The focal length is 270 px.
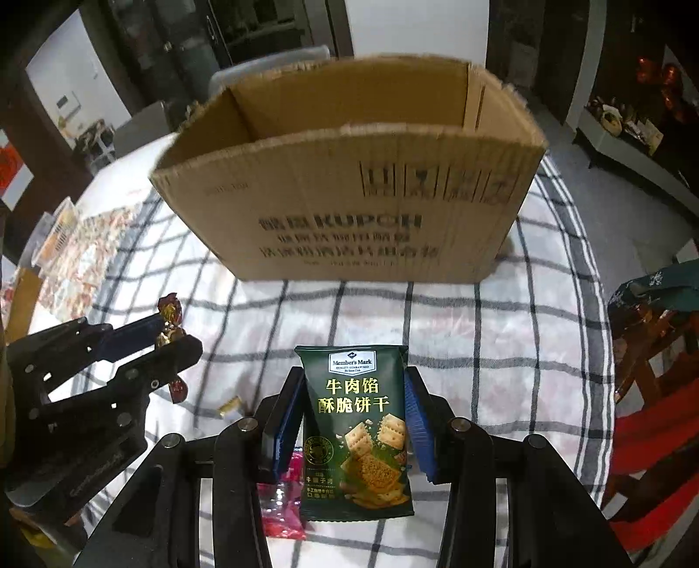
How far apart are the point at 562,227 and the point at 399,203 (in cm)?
24.0

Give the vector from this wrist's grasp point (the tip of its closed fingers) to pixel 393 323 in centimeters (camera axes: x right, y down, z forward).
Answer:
(3.2, -1.7, 9.3)

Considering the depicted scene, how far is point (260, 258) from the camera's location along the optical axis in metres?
0.212

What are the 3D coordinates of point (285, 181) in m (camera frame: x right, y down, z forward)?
(-0.036, -0.063, 0.130)

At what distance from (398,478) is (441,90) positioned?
0.284m

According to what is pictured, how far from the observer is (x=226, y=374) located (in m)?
0.221

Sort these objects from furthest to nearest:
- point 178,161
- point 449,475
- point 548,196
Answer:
point 548,196
point 178,161
point 449,475

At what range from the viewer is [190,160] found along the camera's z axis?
0.160 metres

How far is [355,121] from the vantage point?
224 millimetres

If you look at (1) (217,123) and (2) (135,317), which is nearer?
(1) (217,123)

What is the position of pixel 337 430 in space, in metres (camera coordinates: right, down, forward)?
(-0.007, 0.055, 0.104)

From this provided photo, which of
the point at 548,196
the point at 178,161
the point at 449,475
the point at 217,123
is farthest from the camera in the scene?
the point at 548,196

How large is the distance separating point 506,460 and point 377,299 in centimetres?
18.0

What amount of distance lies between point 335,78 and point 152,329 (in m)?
0.245

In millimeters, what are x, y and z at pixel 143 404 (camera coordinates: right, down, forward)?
(-91, 45, 84)

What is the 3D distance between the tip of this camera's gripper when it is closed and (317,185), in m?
0.100

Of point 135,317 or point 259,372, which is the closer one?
point 259,372

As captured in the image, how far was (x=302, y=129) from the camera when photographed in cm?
23.5

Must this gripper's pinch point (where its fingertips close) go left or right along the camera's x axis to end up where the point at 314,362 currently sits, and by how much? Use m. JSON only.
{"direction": "left", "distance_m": 0.019}

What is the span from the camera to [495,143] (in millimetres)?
93

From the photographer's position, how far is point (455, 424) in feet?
0.250

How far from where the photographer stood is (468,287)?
8.89 inches

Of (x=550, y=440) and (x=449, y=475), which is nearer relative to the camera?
(x=449, y=475)

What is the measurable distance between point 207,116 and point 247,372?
23.0cm

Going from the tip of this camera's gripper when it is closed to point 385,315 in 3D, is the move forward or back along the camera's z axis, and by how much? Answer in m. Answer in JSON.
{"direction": "forward", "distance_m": 0.097}

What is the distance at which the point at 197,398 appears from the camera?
214mm

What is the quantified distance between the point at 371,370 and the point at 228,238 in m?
0.147
